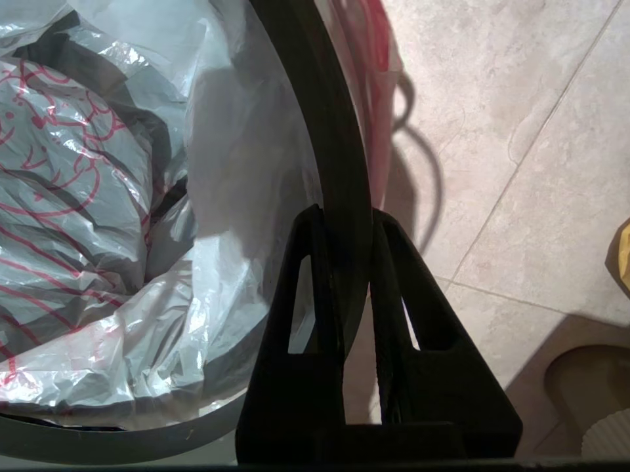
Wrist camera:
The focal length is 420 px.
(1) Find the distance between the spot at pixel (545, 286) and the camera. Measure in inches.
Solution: 21.0 in
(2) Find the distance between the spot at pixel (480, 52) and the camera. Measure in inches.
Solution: 15.5 in
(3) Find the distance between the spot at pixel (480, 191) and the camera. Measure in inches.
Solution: 18.3 in
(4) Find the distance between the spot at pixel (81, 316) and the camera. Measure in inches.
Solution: 8.3 in
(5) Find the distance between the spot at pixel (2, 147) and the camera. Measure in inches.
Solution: 8.8 in
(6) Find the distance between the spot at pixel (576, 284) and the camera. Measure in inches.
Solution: 21.0 in
